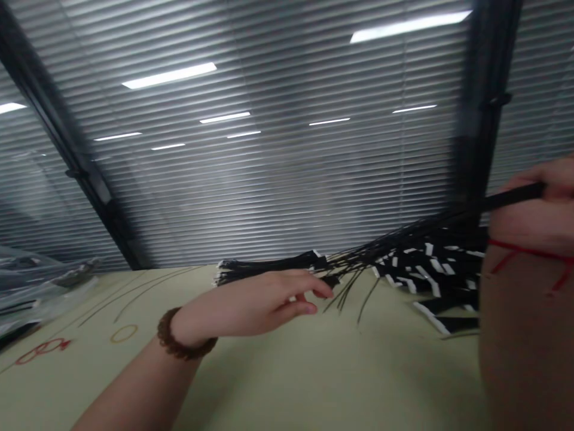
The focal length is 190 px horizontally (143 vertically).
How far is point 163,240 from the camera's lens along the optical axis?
64.5 cm

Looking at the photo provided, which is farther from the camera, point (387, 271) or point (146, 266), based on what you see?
point (146, 266)

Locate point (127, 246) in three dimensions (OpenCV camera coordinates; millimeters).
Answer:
(-555, 143, 621)

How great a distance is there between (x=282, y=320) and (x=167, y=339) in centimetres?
9.8

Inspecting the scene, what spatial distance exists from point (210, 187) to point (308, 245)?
0.384 meters

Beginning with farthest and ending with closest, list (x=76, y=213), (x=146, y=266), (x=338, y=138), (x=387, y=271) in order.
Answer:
(x=146, y=266), (x=76, y=213), (x=338, y=138), (x=387, y=271)

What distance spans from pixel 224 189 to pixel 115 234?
1.417 ft

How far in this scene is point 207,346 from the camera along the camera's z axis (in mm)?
167

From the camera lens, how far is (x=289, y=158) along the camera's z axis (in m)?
0.521

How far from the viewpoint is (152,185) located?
1.844ft

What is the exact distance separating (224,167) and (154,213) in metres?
0.321

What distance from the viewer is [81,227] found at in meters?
0.594

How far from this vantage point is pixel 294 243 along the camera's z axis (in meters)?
0.613

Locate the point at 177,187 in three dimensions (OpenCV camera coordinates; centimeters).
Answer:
(-33.6, -11.4, 56.3)

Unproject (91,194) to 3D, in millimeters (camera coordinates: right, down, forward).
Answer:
(-586, -82, 531)

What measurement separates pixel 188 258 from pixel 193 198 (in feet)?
1.017

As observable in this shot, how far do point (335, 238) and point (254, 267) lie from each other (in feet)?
0.906

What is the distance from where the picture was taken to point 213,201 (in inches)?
22.56

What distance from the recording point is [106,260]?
0.630 m

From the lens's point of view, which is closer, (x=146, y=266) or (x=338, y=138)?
(x=338, y=138)

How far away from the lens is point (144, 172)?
1.778ft

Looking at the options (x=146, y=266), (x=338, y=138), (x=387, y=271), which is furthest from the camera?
(x=146, y=266)

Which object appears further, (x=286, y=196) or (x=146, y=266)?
(x=146, y=266)
